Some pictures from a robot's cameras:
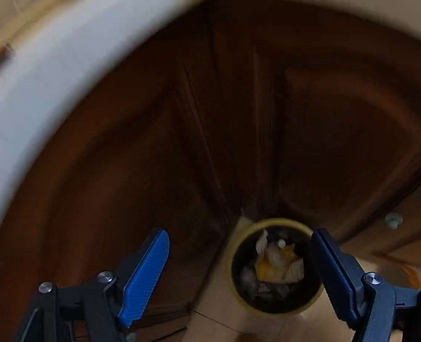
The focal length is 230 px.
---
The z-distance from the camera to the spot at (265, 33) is 19.0 centimeters.
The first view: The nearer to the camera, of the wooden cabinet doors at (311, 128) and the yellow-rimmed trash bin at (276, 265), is the wooden cabinet doors.
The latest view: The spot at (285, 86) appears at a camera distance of 24.4 centimeters.
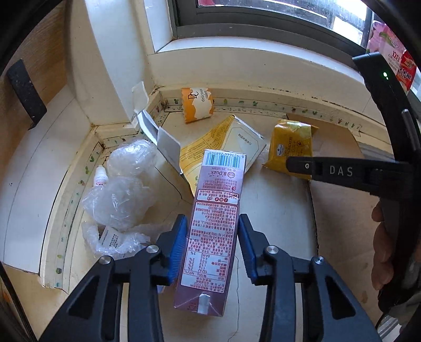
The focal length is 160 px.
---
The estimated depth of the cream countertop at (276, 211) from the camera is 17.8 centimeters.
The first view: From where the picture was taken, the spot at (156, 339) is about 40.0 centimeters away.
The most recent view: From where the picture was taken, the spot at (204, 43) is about 20.9 centimeters away.
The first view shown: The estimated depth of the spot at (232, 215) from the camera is 65.7 centimeters.
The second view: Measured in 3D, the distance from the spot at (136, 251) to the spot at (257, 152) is 17.1 centimeters.
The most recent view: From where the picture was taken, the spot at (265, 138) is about 23.7 centimeters away.
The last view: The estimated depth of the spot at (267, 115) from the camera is 26.4 centimeters.
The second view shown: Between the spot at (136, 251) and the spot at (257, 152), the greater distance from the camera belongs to the spot at (257, 152).
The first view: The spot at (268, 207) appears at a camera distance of 61.1 centimeters.
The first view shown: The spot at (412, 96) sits 14.9 centimeters from the camera.
